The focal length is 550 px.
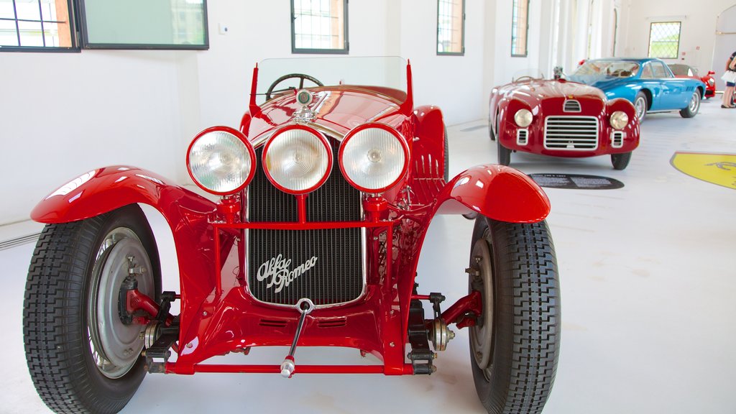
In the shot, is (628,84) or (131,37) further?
(628,84)

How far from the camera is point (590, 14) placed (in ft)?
65.8

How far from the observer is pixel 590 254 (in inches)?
133

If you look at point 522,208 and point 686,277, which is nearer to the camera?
point 522,208

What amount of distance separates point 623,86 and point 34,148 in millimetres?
8785

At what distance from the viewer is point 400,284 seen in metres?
2.00

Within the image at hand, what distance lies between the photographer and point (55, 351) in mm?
1606

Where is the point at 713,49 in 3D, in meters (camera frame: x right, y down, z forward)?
(13.04, -5.93, 20.67)

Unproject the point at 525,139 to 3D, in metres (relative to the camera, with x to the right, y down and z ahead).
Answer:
(1.62, -0.69, 5.63)

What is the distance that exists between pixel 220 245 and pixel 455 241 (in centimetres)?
195

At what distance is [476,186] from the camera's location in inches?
70.1

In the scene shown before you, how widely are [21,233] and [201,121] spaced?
1965mm

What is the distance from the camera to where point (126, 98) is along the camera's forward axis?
4832mm

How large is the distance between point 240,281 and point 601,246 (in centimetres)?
246

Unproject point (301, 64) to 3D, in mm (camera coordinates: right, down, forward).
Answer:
(-368, -791, 3033)

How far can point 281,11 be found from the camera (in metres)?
6.31

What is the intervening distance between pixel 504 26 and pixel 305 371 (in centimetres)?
1141

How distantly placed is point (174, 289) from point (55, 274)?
1211 millimetres

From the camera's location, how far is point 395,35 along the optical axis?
27.1ft

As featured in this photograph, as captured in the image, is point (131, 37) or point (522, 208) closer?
point (522, 208)

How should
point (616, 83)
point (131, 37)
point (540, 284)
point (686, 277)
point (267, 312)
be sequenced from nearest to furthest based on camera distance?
point (540, 284)
point (267, 312)
point (686, 277)
point (131, 37)
point (616, 83)

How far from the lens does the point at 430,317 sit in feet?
8.29

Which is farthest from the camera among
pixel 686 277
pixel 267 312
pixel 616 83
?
pixel 616 83
